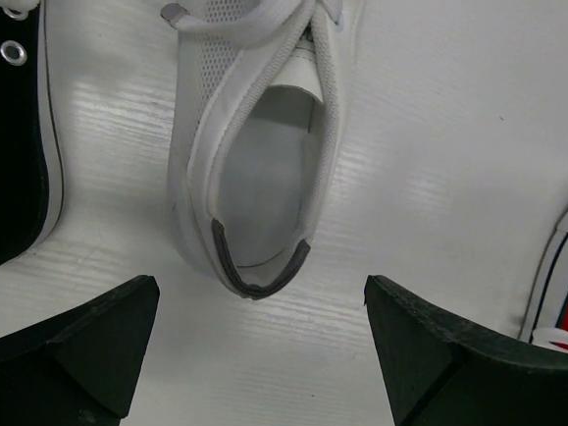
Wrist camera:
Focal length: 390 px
Reading the image line by line, starting at the top like a page of text, which of the black shoe at (x=10, y=157) or the white sneaker at (x=267, y=64) comes later? the black shoe
Would a rule saying the gripper must be to the right of the black shoe at (x=10, y=157), in the camera's view, be satisfied? yes
Moving a pointer rightward across the image, is the black shoe at (x=10, y=157) reached after the white sneaker at (x=267, y=64)? no
If this image loads line by line from the top down, which of the white sneaker at (x=267, y=64) or the black shoe at (x=10, y=157) appears on screen first? the white sneaker
